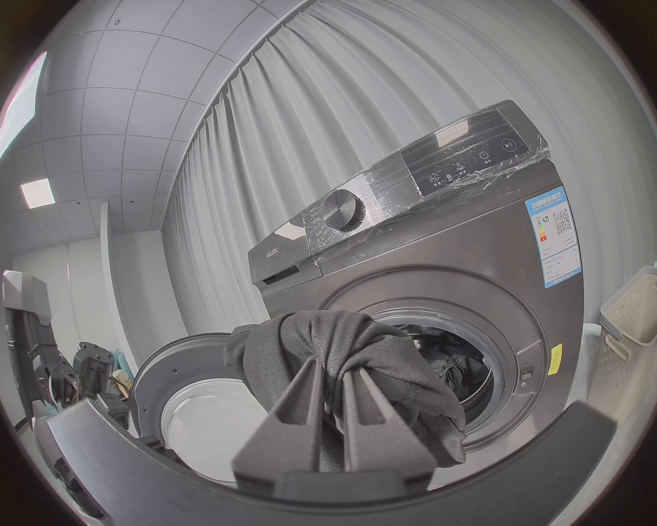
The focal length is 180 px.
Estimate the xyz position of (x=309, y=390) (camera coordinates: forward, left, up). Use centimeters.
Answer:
(6.3, 0.8, -5.3)

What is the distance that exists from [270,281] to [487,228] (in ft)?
1.341

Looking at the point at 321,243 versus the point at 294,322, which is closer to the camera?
the point at 294,322

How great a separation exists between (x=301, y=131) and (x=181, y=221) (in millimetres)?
2307

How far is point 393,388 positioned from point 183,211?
2898 millimetres

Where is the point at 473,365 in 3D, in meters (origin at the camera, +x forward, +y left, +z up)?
(0.306, -0.334, -0.240)

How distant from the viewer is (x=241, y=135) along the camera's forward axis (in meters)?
1.119

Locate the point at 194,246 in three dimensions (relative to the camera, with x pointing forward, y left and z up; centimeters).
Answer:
(184.1, 164.3, 18.6)

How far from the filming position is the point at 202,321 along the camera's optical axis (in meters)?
2.102

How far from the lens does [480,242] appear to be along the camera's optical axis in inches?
6.79

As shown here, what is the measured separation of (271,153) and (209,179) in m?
0.892

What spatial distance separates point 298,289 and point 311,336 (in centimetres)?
26.6

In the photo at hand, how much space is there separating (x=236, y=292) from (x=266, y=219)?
0.749 m

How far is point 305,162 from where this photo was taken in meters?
0.885

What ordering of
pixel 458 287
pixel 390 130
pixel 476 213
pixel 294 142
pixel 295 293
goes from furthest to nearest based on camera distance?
pixel 294 142, pixel 390 130, pixel 295 293, pixel 458 287, pixel 476 213

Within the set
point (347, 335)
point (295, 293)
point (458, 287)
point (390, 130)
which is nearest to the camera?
point (347, 335)

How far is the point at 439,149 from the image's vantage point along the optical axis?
0.580ft

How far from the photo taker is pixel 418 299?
235 mm

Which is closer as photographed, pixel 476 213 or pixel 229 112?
pixel 476 213

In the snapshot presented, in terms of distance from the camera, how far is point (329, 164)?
0.819 m

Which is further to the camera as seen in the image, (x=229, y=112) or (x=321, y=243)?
(x=229, y=112)

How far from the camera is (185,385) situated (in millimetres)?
230

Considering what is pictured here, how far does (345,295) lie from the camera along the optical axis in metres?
0.296
